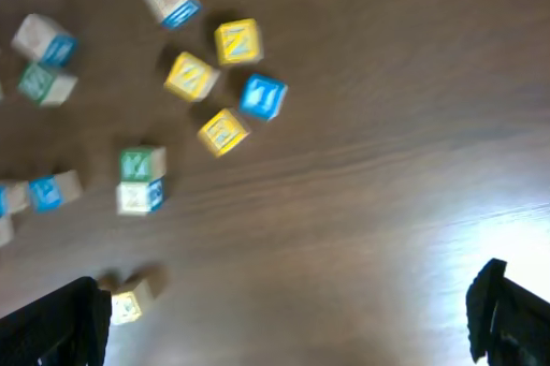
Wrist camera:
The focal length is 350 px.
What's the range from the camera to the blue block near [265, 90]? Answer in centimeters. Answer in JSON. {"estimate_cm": 30.5}
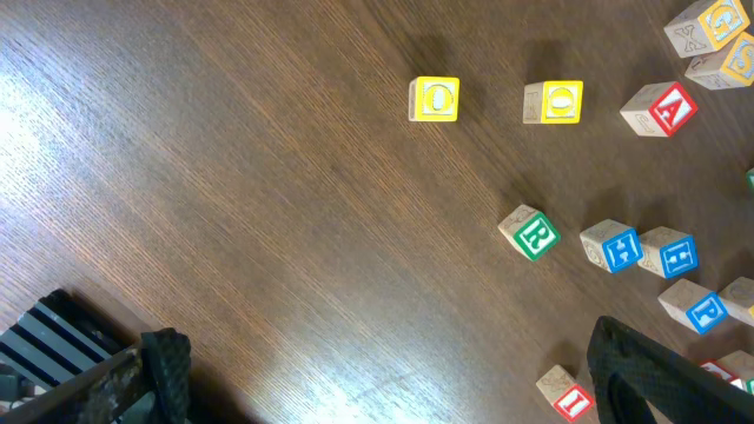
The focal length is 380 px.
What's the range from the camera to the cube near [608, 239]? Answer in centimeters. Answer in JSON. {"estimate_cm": 30.9}
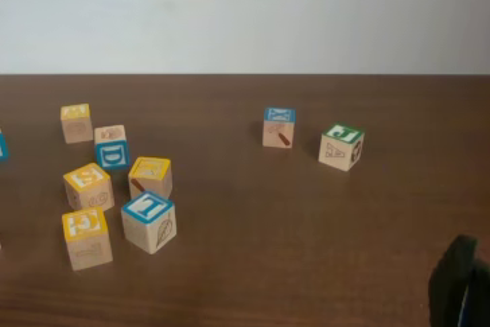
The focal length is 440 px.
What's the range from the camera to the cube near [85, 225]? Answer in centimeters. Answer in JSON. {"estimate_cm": 31.7}
